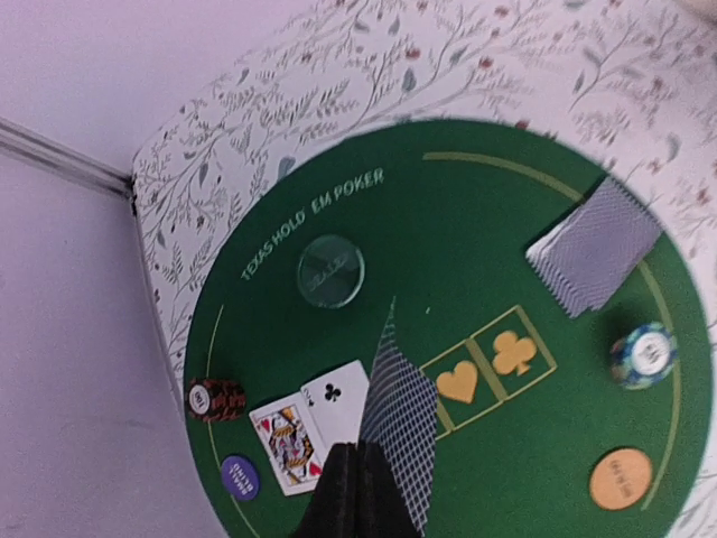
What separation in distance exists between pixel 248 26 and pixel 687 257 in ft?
1.702

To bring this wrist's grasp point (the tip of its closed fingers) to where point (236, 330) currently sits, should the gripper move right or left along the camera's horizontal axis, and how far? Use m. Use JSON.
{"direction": "left", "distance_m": 0.114}

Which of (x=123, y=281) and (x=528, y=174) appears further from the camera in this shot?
(x=123, y=281)

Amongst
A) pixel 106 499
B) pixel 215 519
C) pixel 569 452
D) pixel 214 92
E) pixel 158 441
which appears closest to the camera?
pixel 569 452

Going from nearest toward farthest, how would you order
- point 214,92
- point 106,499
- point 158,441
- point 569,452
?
point 569,452 → point 106,499 → point 158,441 → point 214,92

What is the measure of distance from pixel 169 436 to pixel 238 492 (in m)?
0.119

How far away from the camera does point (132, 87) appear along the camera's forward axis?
1.309 feet

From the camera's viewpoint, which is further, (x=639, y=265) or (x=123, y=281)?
(x=123, y=281)

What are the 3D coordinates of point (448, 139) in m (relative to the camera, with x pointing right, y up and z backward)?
(0.079, 0.105, -0.305)

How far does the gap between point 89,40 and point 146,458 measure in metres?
0.471

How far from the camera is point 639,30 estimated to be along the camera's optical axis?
25.0 centimetres

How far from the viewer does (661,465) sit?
19.2 centimetres

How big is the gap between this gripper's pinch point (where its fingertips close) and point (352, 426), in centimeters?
20.8

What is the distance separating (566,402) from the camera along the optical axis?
23.3cm

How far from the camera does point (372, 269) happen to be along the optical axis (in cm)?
30.9

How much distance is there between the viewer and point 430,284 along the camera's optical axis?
11.36 inches

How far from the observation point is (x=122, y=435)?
32.5 cm

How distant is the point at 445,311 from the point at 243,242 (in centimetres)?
20.5

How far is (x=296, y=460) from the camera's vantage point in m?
0.299

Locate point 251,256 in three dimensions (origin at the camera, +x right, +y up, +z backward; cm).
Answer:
(-10.0, 0.8, -35.9)

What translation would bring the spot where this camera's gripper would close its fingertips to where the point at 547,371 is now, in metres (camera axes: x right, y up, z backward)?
(0.137, -0.025, -0.149)

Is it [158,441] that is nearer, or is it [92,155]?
[158,441]

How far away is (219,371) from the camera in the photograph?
35.0 centimetres

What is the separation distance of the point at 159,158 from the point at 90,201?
0.124 meters

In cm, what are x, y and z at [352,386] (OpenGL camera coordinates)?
(-0.3, -9.7, -29.3)

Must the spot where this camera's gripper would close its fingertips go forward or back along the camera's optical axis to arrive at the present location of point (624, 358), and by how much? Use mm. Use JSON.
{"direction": "forward", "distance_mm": 106}

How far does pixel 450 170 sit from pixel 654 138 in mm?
183
